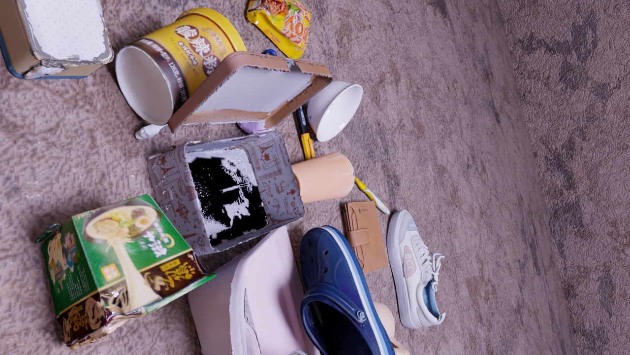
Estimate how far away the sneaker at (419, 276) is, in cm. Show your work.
Opposite edges: (406, 210), (428, 326)
Real span across the line of sight ≈ 24.2 cm
Span in pixels = √((428 - 406)² + (326 - 210)²) = 118 px
Focal length ≈ 450 px
Distance = focal length × real span / span in pixels = 450 × 24.2 / 118 = 92.3 cm
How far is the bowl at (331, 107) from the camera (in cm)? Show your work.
Opposite edges: (310, 127), (360, 85)
Real span across the line of sight ≈ 11.5 cm
Span in pixels = √((360 - 310)² + (127 - 85)²) = 65 px
Distance = focal length × real span / span in pixels = 450 × 11.5 / 65 = 79.6 cm
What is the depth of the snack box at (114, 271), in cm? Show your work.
Opposite edges: (55, 318), (191, 248)
Real span across the line of sight ≈ 14.4 cm
Span in pixels = √((191 - 55)² + (318 - 248)²) = 153 px
Distance = focal length × real span / span in pixels = 450 × 14.4 / 153 = 42.4 cm
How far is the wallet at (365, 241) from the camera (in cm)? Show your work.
Opposite edges: (357, 201), (372, 271)
Real span across the line of sight ≈ 13.3 cm
Span in pixels = √((372 - 357)² + (271 - 201)²) = 72 px
Distance = focal length × real span / span in pixels = 450 × 13.3 / 72 = 83.1 cm
